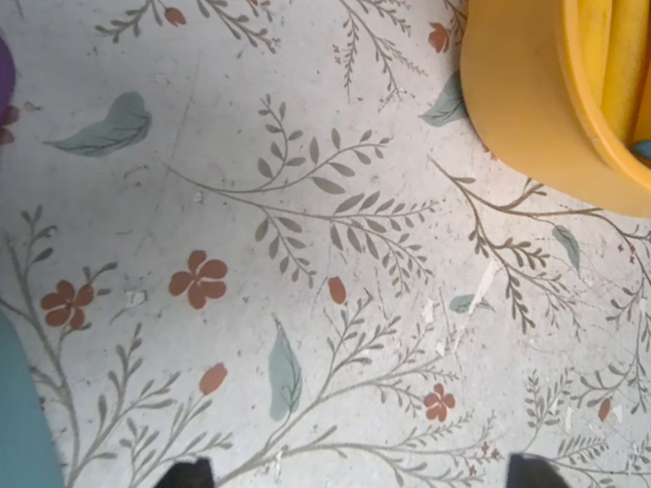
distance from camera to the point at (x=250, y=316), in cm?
16.7 centimetres
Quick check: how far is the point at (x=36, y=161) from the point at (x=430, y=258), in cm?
13.5 centimetres
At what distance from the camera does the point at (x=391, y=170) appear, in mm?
190 millimetres
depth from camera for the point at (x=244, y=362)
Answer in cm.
16.7 centimetres
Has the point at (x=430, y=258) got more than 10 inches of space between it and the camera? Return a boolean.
false
